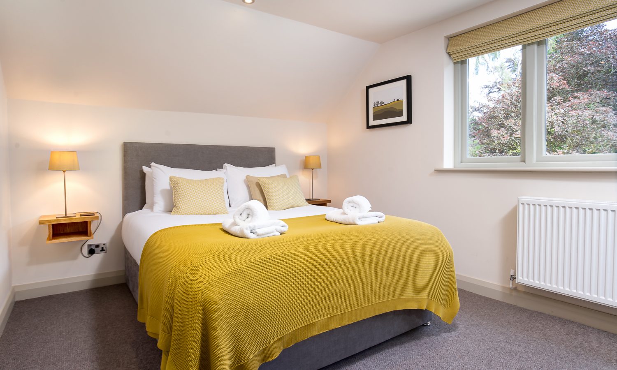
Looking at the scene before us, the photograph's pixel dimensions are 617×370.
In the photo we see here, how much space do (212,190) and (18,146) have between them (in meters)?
1.61

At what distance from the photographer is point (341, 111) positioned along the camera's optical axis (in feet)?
14.1

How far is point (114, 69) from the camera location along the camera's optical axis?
2.91m

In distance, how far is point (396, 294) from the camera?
6.28 feet

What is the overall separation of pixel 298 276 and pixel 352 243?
399 mm

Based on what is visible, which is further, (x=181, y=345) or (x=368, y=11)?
(x=368, y=11)

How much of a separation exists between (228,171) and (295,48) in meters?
1.37

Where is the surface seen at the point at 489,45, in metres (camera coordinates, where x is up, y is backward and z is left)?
(1.15, -2.82, -1.49)

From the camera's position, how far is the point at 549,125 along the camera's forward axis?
2.57 metres

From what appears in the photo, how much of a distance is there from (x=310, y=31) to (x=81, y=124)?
7.39ft

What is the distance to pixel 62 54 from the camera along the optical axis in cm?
267

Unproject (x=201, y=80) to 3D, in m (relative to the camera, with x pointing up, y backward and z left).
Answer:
(1.02, -3.32, 1.04)

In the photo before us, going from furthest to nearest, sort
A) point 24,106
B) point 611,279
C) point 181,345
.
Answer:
point 24,106
point 611,279
point 181,345

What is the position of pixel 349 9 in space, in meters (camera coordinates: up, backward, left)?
(1.46, -2.85, -0.34)

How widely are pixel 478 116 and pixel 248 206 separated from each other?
2.27 m

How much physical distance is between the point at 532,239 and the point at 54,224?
3.74m

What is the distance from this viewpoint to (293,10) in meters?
2.87

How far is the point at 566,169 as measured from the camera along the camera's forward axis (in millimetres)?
2342

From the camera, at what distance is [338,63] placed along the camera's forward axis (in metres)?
3.73

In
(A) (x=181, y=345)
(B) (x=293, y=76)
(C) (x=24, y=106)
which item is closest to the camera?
(A) (x=181, y=345)

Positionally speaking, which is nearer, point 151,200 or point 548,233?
point 548,233

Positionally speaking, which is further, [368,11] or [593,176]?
[368,11]

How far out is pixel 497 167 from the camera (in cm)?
280
